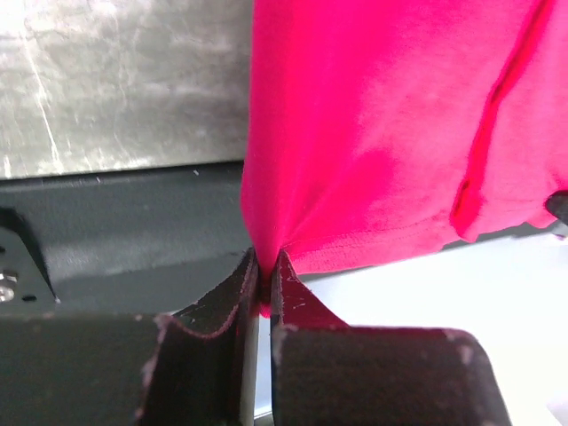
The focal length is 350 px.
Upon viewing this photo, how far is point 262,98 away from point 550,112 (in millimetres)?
155

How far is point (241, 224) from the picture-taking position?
196 mm

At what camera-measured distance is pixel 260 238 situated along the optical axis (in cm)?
14.7

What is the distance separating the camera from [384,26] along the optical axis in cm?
13.3

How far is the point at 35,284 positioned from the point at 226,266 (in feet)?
0.325

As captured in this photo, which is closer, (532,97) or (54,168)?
(54,168)

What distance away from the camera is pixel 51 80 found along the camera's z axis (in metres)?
0.115

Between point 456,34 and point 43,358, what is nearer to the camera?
point 43,358

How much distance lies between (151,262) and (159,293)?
0.032 meters

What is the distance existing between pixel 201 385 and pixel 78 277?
0.542 ft

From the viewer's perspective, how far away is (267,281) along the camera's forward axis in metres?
0.104

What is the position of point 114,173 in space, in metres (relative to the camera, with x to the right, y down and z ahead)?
(-0.073, -0.018, 0.150)

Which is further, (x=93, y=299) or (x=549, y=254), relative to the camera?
(x=549, y=254)

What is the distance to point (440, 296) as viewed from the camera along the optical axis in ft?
1.346

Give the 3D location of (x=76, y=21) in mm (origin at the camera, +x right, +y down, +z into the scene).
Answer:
(-63, -59, 105)

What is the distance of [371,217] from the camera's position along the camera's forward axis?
190mm

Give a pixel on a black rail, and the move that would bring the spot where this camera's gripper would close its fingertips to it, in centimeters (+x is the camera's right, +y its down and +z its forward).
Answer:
(116, 231), offset (-7.6, -1.0, 2.1)

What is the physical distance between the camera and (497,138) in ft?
0.596
